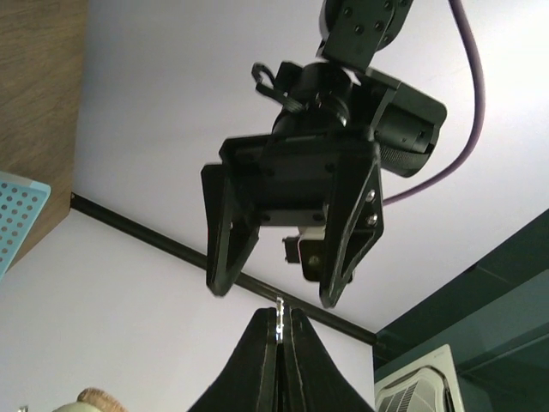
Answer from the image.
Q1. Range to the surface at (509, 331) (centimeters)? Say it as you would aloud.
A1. two hundred five centimetres

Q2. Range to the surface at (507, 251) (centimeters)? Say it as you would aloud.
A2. one hundred ninety-eight centimetres

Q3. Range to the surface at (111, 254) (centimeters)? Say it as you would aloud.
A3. eighty-six centimetres

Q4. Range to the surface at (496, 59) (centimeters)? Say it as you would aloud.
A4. fifty-three centimetres

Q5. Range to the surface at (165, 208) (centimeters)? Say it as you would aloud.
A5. eighty-seven centimetres

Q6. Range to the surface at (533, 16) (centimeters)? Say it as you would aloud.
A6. forty-nine centimetres

